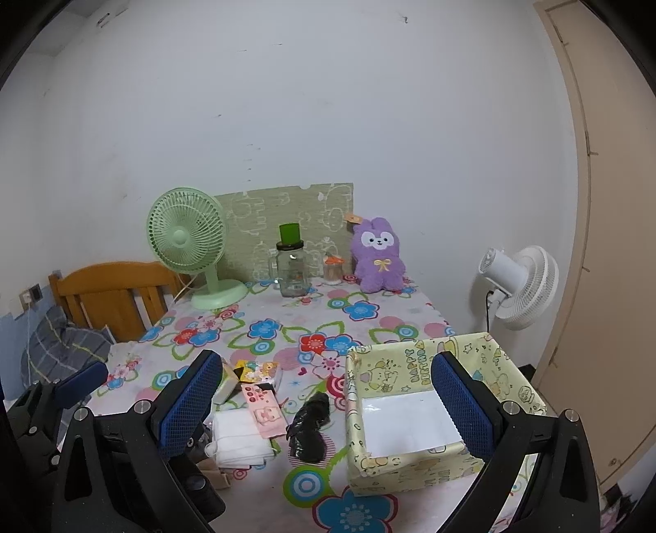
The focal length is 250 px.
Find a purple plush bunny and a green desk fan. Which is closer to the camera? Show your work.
Purple plush bunny: pixel (374, 245), depth ≈ 65.0 cm
Green desk fan: pixel (187, 230), depth ≈ 49.4 cm
Compare the depths: 49.4 < 65.0
Closer to the camera: green desk fan
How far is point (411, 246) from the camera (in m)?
0.756
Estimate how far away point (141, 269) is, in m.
0.713
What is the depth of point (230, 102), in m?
0.573
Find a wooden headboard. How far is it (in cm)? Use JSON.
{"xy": [110, 289], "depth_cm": 73.4}
